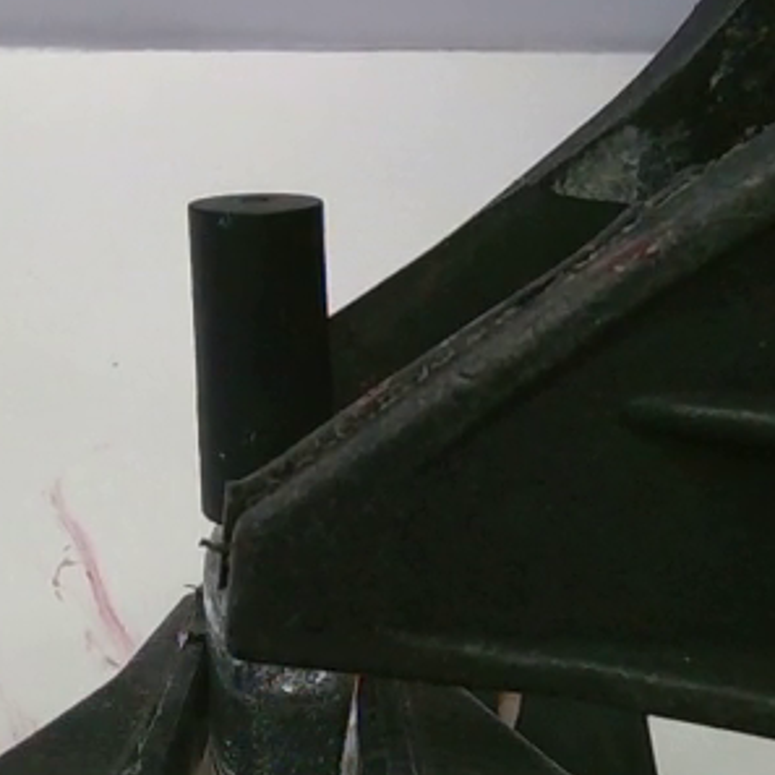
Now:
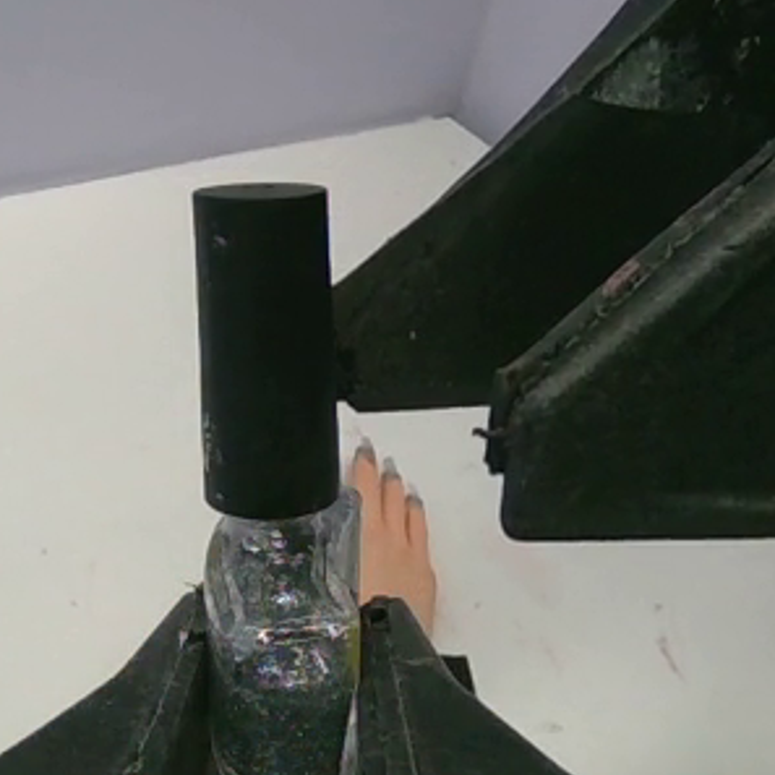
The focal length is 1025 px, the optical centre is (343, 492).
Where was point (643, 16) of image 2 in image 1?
moved
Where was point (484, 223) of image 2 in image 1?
moved
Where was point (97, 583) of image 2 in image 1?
hidden
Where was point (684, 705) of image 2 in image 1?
out of view
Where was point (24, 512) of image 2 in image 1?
hidden
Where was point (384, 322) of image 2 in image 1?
moved
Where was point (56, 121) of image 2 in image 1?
out of view
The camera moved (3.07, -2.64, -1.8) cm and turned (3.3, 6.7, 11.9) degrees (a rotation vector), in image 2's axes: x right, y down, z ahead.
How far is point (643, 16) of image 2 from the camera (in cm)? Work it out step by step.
Match in image 1: it moved, so can't triangulate
Depth by eye ≈ 13.1 cm
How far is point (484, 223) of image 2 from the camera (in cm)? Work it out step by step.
Match in image 1: it moved, so can't triangulate
Depth by eye ≈ 12.9 cm
